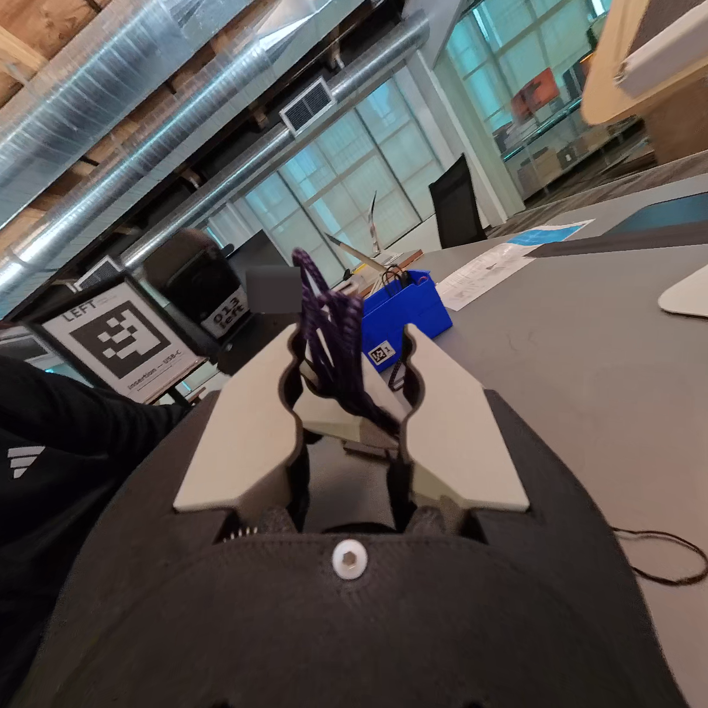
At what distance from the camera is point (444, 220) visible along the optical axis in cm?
176.5

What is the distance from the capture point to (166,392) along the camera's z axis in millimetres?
820

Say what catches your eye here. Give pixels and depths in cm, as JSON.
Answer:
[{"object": "dark sleeve", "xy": [57, 421], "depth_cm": 34.2}, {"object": "dark housing", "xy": [191, 268], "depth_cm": 16.8}, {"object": "white card", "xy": [115, 341], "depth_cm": 76.6}, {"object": "white sticker", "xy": [224, 316], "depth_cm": 21.7}, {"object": "blue box", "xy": [406, 314], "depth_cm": 50.0}, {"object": "small code tag", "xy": [381, 354], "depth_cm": 52.7}]

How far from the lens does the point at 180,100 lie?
263.2cm

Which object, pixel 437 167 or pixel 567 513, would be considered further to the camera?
pixel 437 167

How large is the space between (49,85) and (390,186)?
4.07m

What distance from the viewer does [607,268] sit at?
0.36m

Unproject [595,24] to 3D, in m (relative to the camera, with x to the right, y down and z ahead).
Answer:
(3.203, -4.368, 3.942)

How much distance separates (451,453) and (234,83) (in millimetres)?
3726

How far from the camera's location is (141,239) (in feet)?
13.83

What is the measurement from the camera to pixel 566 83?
4.06 m

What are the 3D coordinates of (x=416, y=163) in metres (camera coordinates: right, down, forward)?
(1.010, -3.095, 4.828)

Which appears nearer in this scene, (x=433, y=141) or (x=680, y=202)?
(x=680, y=202)

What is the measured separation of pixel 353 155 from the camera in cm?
475.5

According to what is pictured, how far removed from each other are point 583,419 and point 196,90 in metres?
3.72

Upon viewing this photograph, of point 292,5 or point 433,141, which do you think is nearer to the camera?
point 292,5

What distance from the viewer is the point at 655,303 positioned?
10.41 inches

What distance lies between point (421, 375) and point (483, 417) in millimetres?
23
